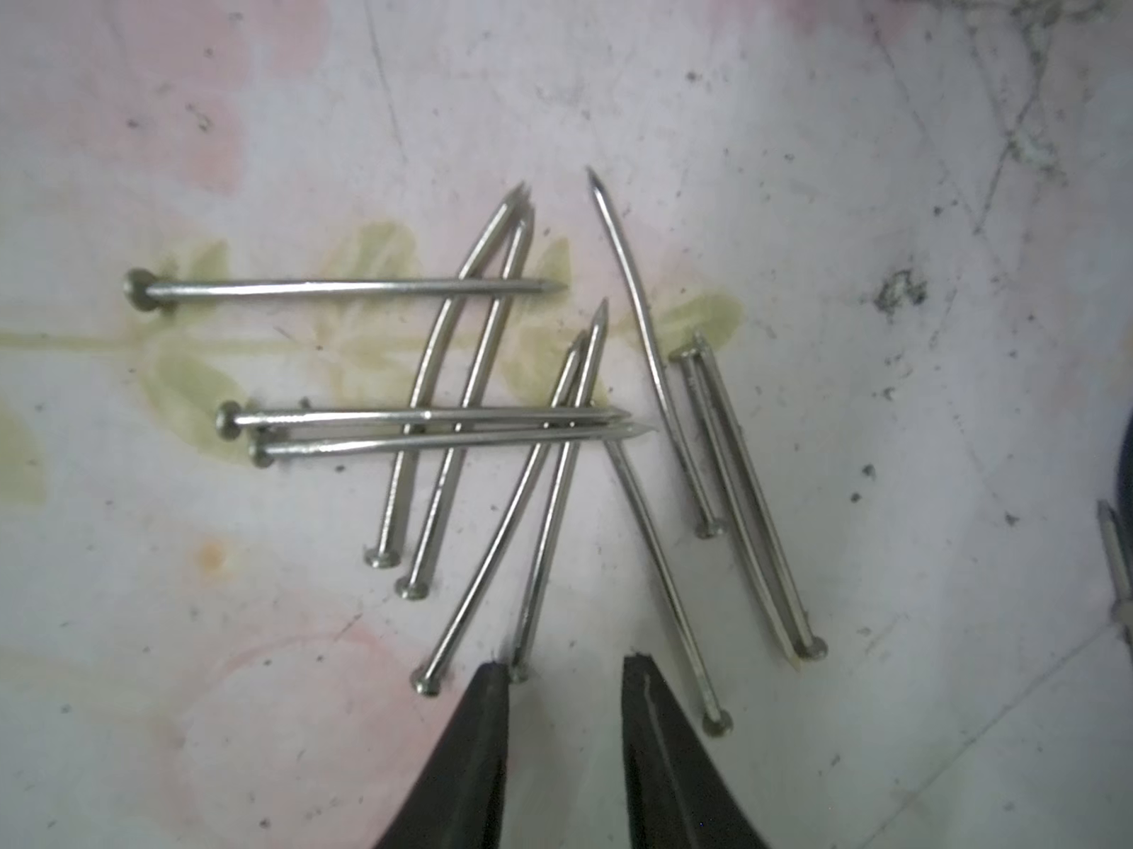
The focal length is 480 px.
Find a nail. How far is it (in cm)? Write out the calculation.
Position in the image: (711, 526)
Opposite edges: (591, 169), (711, 536)
Size in pixels = √((711 - 591)² + (536 - 169)²) = 386 px
True size ≈ 7.6 cm
Distance from the camera = focal length × true size / size in pixels = 480 × 7.6 / 386 = 9.5 cm
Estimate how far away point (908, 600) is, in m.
0.117
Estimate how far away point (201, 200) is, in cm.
8.6
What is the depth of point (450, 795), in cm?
6.3
